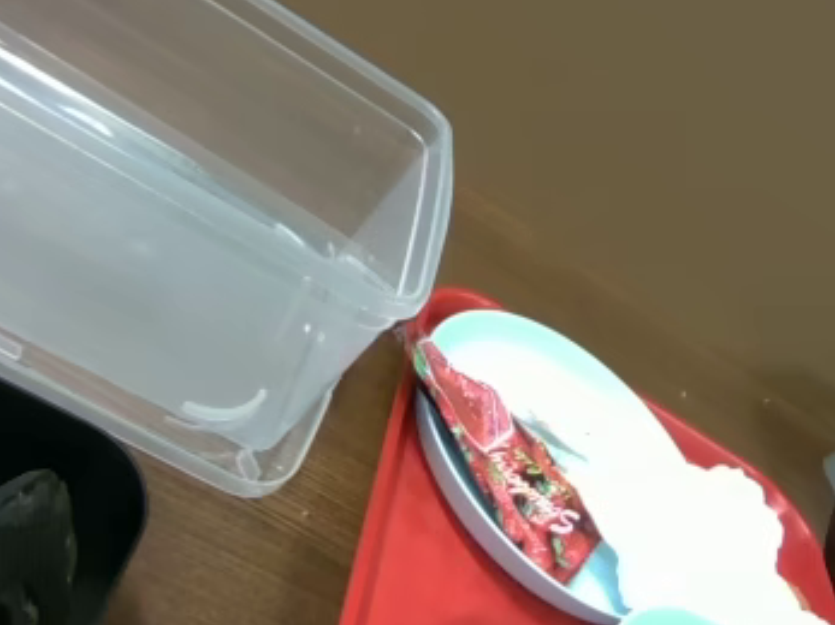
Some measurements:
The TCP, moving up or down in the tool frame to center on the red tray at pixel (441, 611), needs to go 19.0 cm down.
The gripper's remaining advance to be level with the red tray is 13.5 cm.
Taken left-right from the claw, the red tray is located 0.5 cm left.
